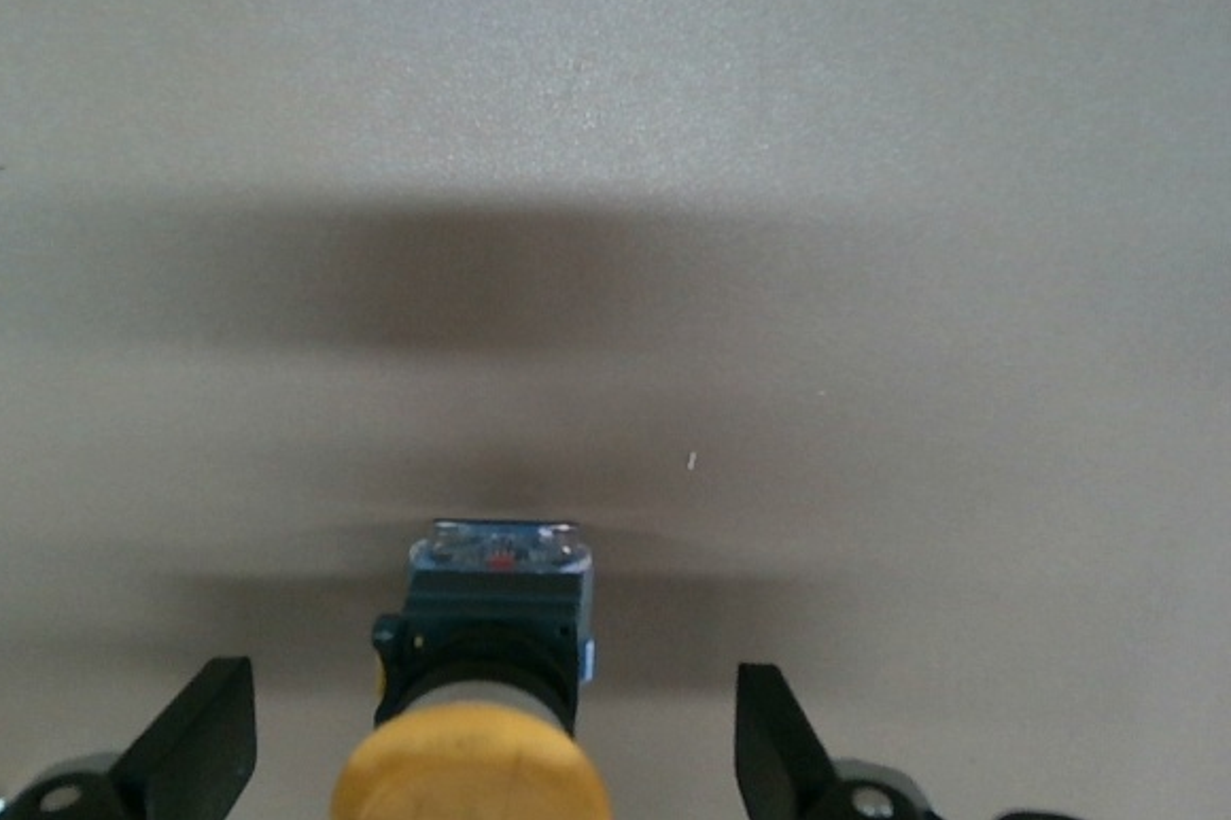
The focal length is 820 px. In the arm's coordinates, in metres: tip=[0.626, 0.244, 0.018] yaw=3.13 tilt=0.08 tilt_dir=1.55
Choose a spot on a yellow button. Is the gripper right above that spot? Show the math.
Yellow button: pixel (463, 797)
Going straight down, the gripper lands at: (508, 632)
Gap right in the picture ~ -0.002 m
Gap up in the picture ~ 0.018 m (measured in the arm's xy plane; from this camera angle, the point appears below the landing spot)
Picture right, in the arm's axes = (cos(yaw), sin(yaw)) = (cos(3.13), sin(3.13)) = (-1.000, 0.012)
Picture up, in the arm's axes = (-sin(yaw), cos(yaw)) = (-0.012, -1.000)
Move = gap right * picture right + gap up * picture up = -0.002 * (-1.000, 0.012) + 0.018 * (-0.012, -1.000) = (0.002, -0.018) m
Goal = tip + move = (0.626, 0.244) + (0.002, -0.018) = (0.628, 0.226) m
Distance to move = sqrt(0.002**2 + (-0.018)**2) = 0.018 m
Lined up (within 0.02 m)? 0.018 < 0.02, so yes
